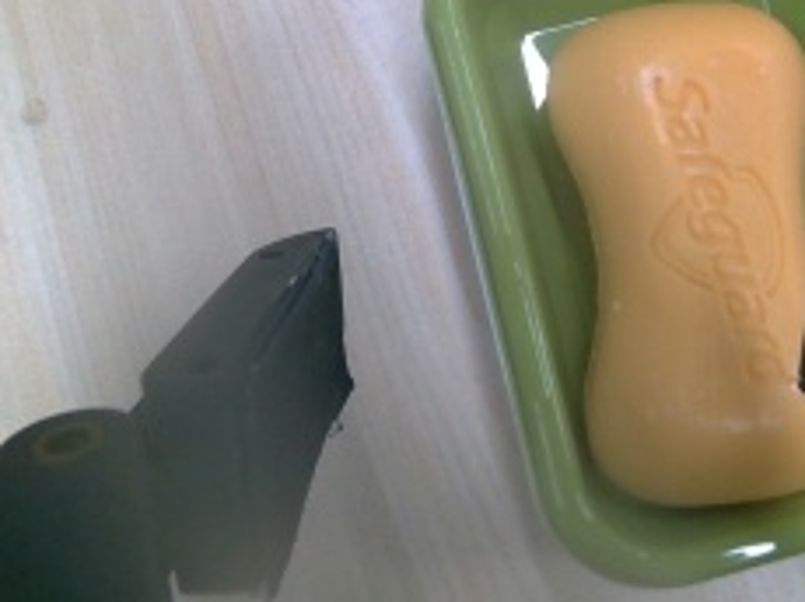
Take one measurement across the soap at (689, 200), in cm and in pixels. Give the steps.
Physical size ≈ 9.0 cm
Endpoints: (670, 3), (720, 501)
Apparent size = √((720 - 670)² + (501 - 3)²) = 501 px
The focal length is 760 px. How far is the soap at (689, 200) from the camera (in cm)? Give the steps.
Distance = focal length × physical size / apparent size = 760 × 9.0 / 501 = 13.7 cm
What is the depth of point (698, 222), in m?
0.131
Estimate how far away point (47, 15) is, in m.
0.176
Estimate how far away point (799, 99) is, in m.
0.141
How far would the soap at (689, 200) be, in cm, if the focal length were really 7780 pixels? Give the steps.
Distance = focal length × physical size / apparent size = 7780 × 9.0 / 501 = 139.8 cm
